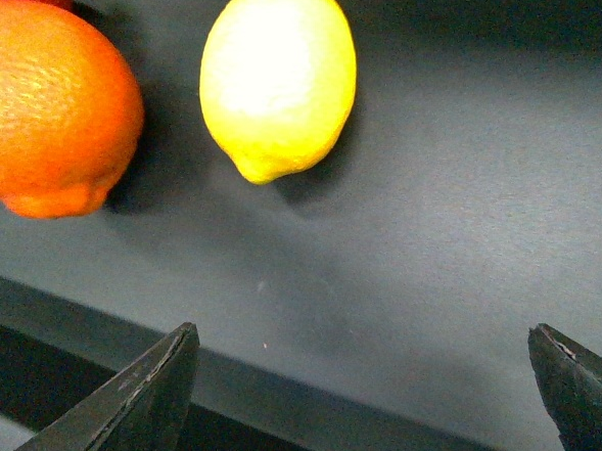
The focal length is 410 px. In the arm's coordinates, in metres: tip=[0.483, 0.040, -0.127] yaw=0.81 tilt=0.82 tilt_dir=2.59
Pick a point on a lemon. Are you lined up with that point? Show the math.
Lemon: pixel (278, 83)
Going straight down, the gripper lands at: (387, 350)
Gap right in the picture ~ -0.030 m
Gap up in the picture ~ 0.088 m
Picture right, in the arm's axes = (cos(yaw), sin(yaw)) = (cos(0.81), sin(0.81)) = (0.689, 0.724)
Picture up, in the arm's axes = (-sin(yaw), cos(yaw)) = (-0.724, 0.689)
Move = gap right * picture right + gap up * picture up = -0.030 * (0.689, 0.724) + 0.088 * (-0.724, 0.689) = (-0.084, 0.039) m
Goal = tip + move = (0.483, 0.040) + (-0.084, 0.039) = (0.399, 0.079) m
Length of the move = sqrt((-0.084)**2 + 0.039**2) = 0.093 m
Lined up (within 0.02 m)? 0.093 >= 0.02, so no
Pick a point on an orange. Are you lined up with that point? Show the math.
Orange: pixel (61, 110)
Going straight down, the gripper lands at: (387, 350)
Gap right in the picture ~ -0.117 m
Gap up in the picture ~ 0.086 m
Picture right, in the arm's axes = (cos(yaw), sin(yaw)) = (cos(0.81), sin(0.81)) = (0.689, 0.724)
Picture up, in the arm's axes = (-sin(yaw), cos(yaw)) = (-0.724, 0.689)
Move = gap right * picture right + gap up * picture up = -0.117 * (0.689, 0.724) + 0.086 * (-0.724, 0.689) = (-0.143, -0.025) m
Goal = tip + move = (0.483, 0.040) + (-0.143, -0.025) = (0.340, 0.015) m
Length of the move = sqrt((-0.143)**2 + (-0.025)**2) = 0.145 m
Lined up (within 0.02 m)? 0.145 >= 0.02, so no
